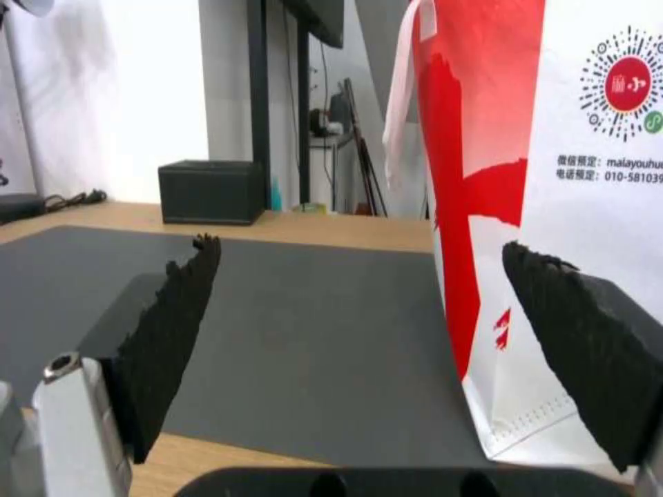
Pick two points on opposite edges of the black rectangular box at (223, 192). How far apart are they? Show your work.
Actual span ≈ 22.8 cm
Endpoints: (160, 191), (264, 193)
Span in pixels = sqrt((264 - 160)^2 + (193 - 191)^2) = 104 px
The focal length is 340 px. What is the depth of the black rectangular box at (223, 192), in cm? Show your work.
Depth = focal length * actual span / span in pixels = 340 * 22.8 / 104 = 74.5 cm
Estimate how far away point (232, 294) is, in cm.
48.0
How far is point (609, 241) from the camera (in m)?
0.202
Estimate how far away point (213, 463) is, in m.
0.255
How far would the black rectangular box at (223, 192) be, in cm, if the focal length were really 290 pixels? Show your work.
Depth = focal length * actual span / span in pixels = 290 * 22.8 / 104 = 63.6 cm
